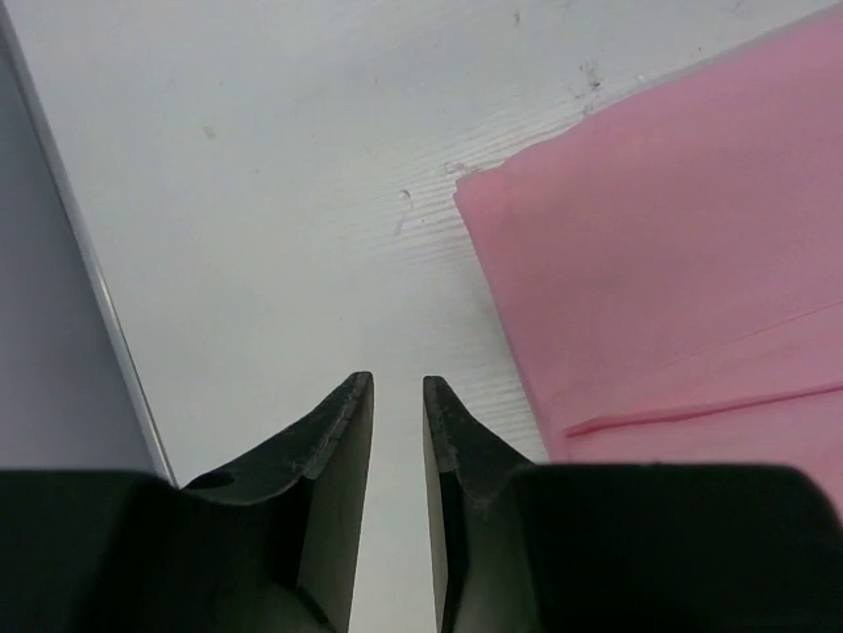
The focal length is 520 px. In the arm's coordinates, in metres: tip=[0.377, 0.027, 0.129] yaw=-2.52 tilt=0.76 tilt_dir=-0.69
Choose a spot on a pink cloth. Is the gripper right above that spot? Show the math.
Pink cloth: pixel (660, 244)
Going straight down, the gripper lands at: (456, 324)
Gap right in the picture ≈ 0.090 m
Gap up in the picture ≈ 0.040 m
Picture right, in the arm's axes = (cos(yaw), sin(yaw)) = (cos(-2.52), sin(-2.52)) = (-0.813, -0.582)
Picture up, in the arm's axes = (-sin(yaw), cos(yaw)) = (0.582, -0.813)
Move = gap right * picture right + gap up * picture up = 0.090 * (-0.813, -0.582) + 0.040 * (0.582, -0.813) = (-0.050, -0.085) m
New position = tip + move = (0.377, 0.027) + (-0.050, -0.085) = (0.327, -0.058) m
Distance to move = sqrt((-0.050)^2 + (-0.085)^2) = 0.099 m
Lined up (within 0.02 m)? 0.099 >= 0.02, so no
